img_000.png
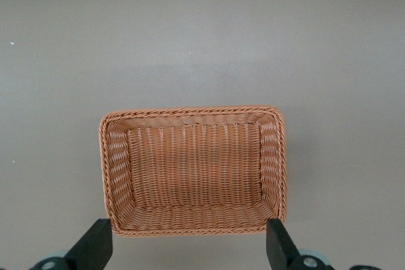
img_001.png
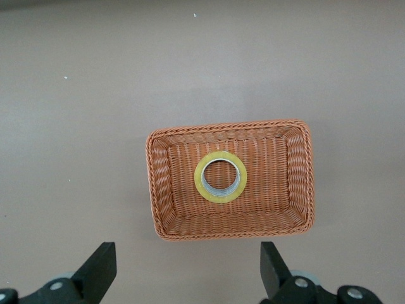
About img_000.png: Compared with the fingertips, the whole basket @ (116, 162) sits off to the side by 17 centimeters left.
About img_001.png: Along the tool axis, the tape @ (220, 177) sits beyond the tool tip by 41 centimeters.
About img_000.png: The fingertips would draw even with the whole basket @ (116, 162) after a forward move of 34 centimeters.
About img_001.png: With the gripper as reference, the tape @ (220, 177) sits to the right.
